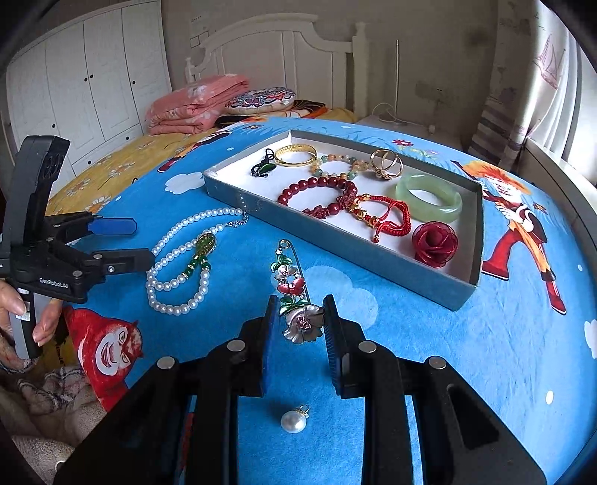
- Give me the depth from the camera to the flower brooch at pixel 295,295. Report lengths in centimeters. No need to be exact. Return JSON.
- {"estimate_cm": 12}
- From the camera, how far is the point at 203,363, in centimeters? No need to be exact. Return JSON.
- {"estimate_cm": 7}
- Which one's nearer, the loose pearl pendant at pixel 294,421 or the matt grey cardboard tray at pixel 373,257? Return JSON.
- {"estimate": "loose pearl pendant"}
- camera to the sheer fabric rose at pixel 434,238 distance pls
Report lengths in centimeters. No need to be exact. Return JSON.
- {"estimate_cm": 16}
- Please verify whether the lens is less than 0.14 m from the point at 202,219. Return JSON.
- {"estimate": false}
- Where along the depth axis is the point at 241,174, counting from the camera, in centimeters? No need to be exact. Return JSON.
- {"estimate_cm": 29}
